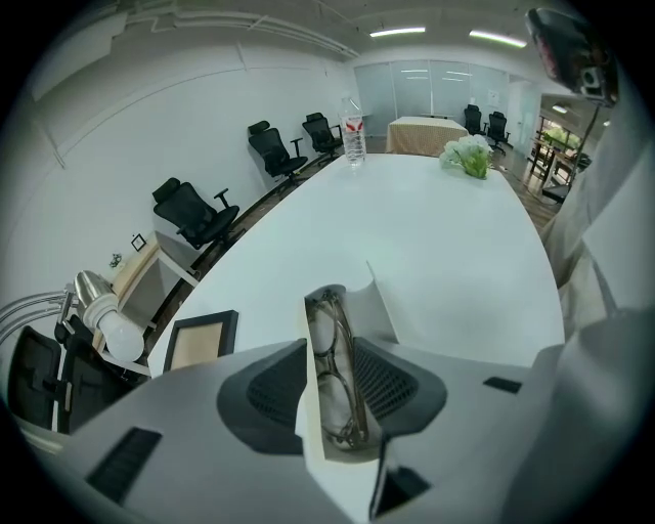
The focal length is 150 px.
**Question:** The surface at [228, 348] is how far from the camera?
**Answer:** 161 millimetres

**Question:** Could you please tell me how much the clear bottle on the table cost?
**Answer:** I'm sorry, but the bottle's price can't be determined from this photo.

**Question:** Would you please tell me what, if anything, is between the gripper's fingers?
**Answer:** An open case with glasses inside

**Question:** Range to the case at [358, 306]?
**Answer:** 166 millimetres

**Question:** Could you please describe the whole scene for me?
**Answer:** This is a fisheye view of an office-like room with white walls, black chairs and a large white table. On the table are a clear bottle, a bunch of white flowers, a dark-edged frame and an open case with glasses in it, which sits between the gripper's fingers. In the background there are a cloth-covered table and glass panels.

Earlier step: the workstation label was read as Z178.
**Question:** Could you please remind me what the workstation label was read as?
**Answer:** Z178

